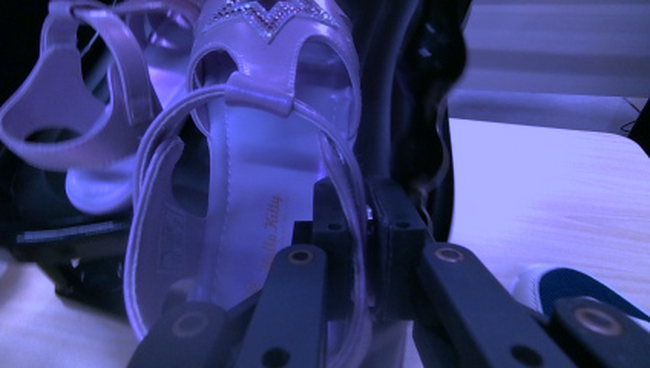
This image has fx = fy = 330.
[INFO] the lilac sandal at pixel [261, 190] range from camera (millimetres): 133
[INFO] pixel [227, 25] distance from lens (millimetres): 110
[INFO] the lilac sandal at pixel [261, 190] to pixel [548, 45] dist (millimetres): 1496
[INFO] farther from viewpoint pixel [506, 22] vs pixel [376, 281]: pixel [506, 22]
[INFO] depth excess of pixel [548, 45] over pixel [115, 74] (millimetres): 1090
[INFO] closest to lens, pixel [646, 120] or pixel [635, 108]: pixel [646, 120]
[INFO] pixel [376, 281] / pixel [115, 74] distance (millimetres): 144
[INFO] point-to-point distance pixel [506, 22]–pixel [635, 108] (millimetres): 601
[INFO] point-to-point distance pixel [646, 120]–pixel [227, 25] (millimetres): 1284
